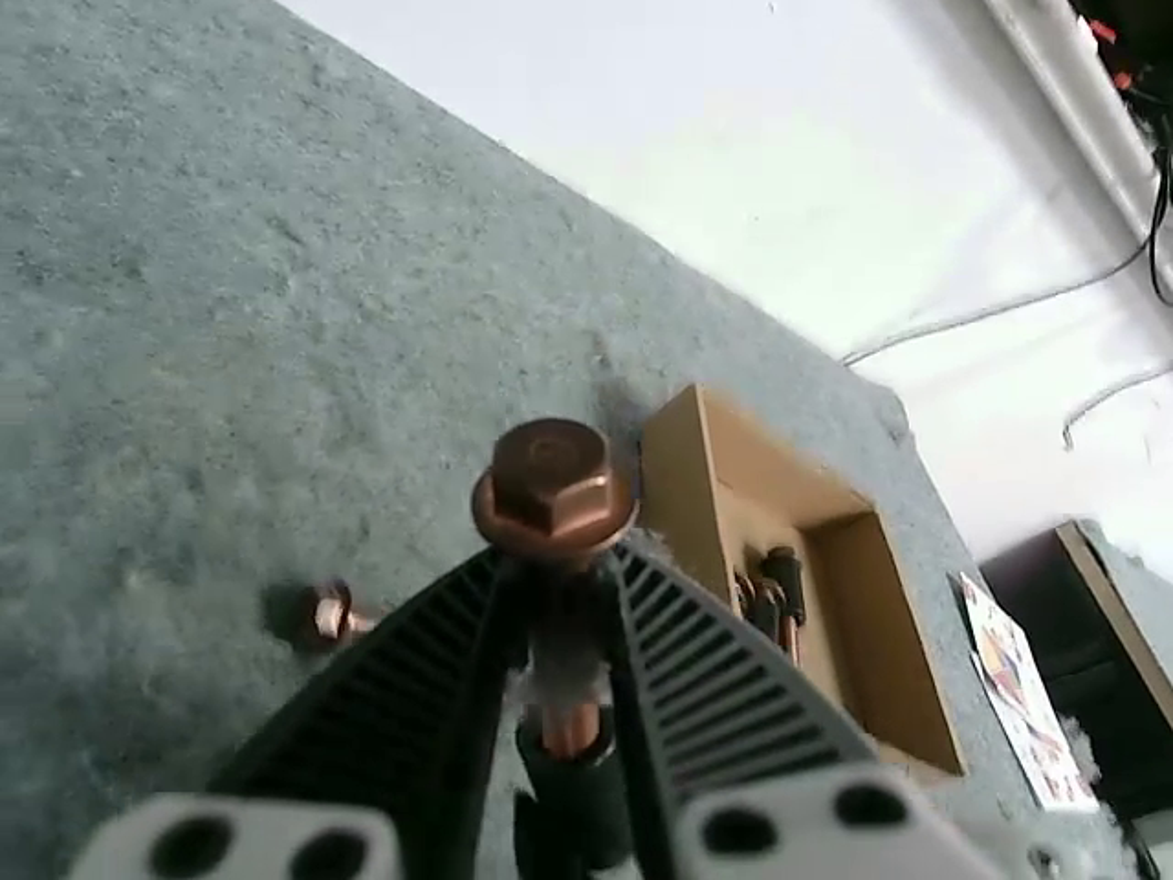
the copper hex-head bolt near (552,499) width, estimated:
0.019 meters
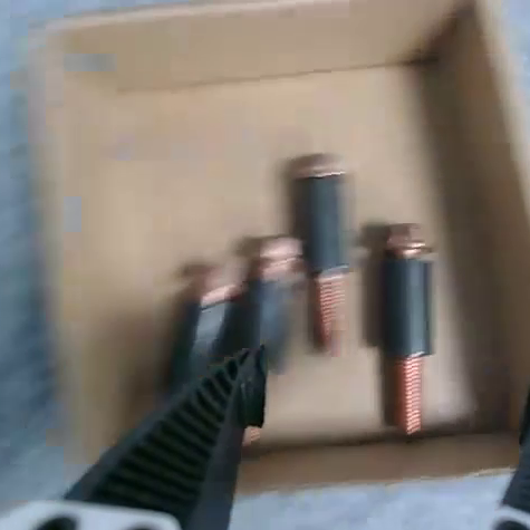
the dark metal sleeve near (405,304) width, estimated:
0.018 meters
